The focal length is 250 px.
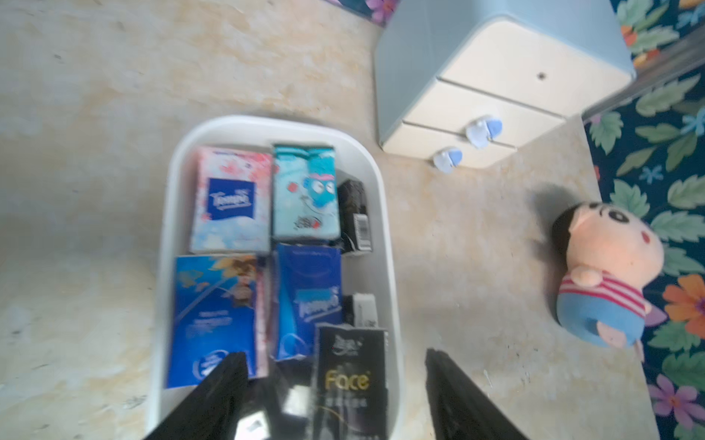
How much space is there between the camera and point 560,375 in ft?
1.109

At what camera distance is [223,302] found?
15.7 cm

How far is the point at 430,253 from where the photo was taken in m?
0.305

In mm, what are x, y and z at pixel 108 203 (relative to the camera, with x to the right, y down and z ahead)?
(-202, -13, 197)

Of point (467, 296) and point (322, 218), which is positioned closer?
point (322, 218)

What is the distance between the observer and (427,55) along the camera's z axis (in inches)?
8.93

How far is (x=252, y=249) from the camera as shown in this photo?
17.3cm

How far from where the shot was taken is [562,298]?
34.2 cm

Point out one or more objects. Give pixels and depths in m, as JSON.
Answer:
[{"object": "pink-and-white packet", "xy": [230, 198], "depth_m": 0.174}, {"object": "storage box", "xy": [266, 123], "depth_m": 0.196}]

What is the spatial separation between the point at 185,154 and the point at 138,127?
0.099 m

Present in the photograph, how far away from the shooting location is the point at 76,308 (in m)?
0.174

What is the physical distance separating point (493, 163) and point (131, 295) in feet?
1.390

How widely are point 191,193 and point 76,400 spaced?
156 mm

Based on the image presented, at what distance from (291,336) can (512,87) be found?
26.5cm

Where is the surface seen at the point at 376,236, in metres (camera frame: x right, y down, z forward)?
(0.019, 0.014, 0.212)

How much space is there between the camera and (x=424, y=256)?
301mm

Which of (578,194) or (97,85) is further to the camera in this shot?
(578,194)

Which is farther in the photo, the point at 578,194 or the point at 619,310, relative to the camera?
the point at 578,194
